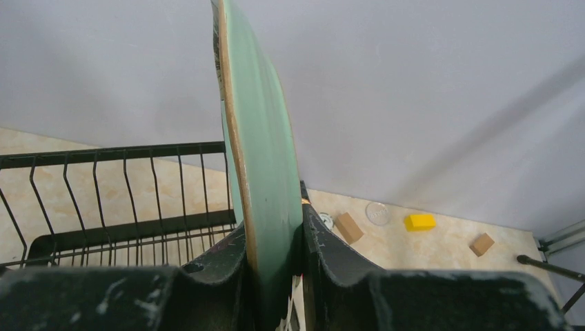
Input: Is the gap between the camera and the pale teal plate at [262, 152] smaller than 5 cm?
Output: No.
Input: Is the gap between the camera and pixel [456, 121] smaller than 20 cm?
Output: No.
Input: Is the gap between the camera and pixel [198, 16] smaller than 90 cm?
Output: Yes.
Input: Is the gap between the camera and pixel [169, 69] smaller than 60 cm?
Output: Yes.
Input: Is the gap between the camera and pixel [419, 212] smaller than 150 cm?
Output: Yes.
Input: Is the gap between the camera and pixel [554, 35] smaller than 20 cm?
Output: No.
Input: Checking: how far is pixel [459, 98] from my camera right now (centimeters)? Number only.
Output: 40.0
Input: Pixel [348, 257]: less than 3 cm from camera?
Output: No.
